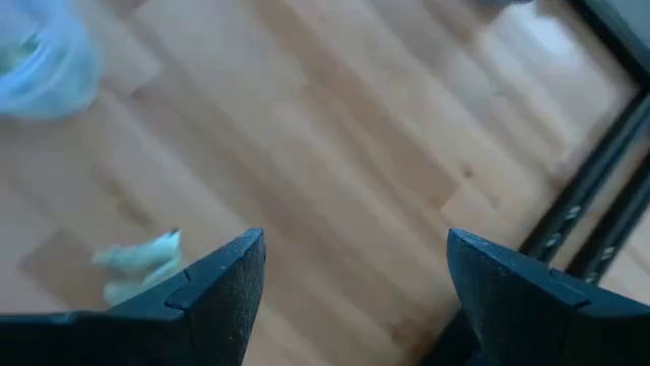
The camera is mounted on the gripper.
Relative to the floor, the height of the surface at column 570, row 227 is 1.5 centimeters.
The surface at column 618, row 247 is 1.8 centimeters above the floor.
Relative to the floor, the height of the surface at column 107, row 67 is 0.0 centimeters.
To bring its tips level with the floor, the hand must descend 17.8 centimeters.
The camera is 28.3 centimeters above the floor.
